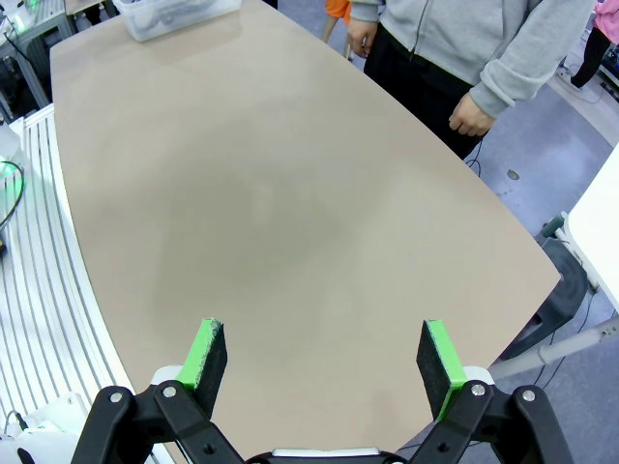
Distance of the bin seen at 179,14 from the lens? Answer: 0.670 metres
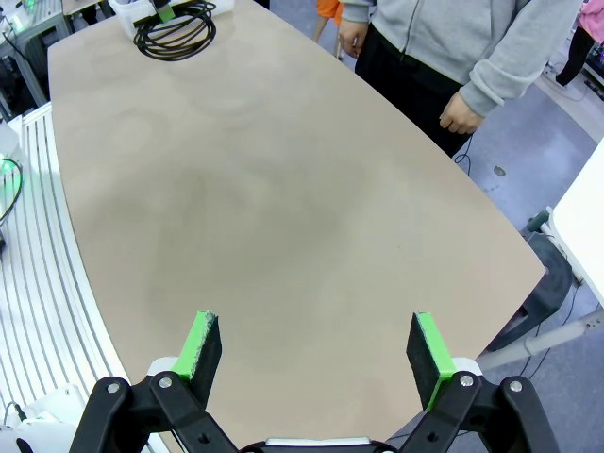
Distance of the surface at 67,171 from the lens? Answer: 0.484 metres
